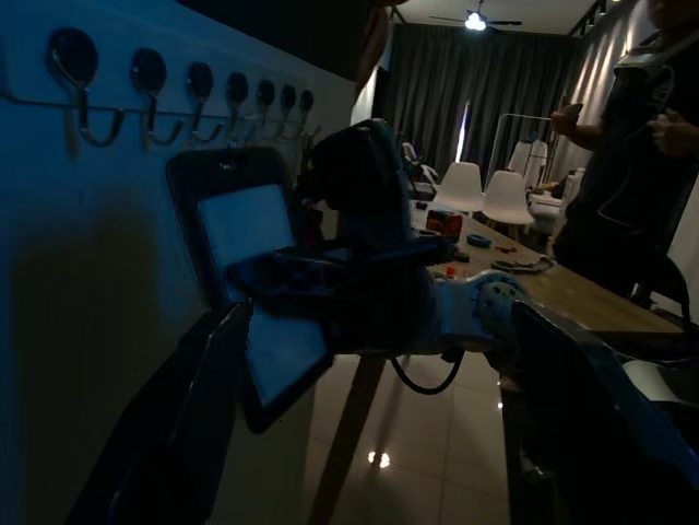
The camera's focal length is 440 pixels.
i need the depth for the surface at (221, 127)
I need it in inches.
Approx. 11.2 in.
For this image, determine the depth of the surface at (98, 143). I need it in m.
Approx. 0.198 m.
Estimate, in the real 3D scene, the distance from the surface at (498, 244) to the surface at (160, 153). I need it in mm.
Approx. 1035 mm.
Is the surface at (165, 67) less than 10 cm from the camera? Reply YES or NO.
NO.
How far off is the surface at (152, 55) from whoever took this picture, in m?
Approx. 0.212 m.
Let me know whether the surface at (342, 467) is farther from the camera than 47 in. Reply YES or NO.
NO.
